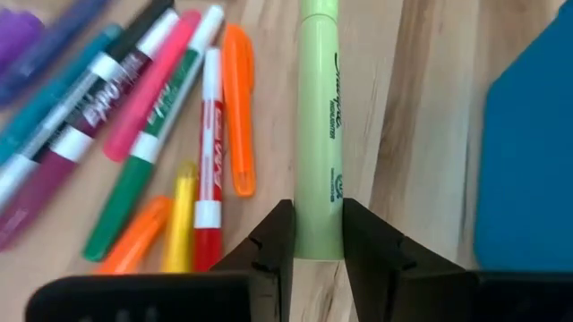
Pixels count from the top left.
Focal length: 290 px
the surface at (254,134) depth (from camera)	6 inches
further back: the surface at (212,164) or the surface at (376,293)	the surface at (212,164)
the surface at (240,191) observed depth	5 inches
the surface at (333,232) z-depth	4 inches
